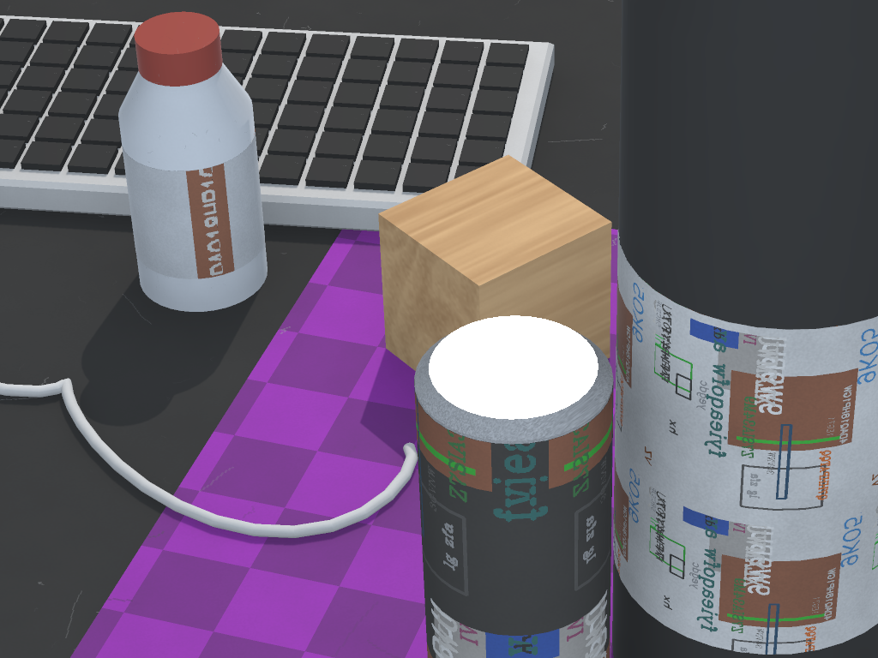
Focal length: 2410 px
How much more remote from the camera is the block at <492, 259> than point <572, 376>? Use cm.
17.5 centimetres
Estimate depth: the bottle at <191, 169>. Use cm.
85.4 centimetres
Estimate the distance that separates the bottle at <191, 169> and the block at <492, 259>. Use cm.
11.9 centimetres
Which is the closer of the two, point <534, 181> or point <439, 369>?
point <439, 369>
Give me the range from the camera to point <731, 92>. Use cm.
57.7 centimetres
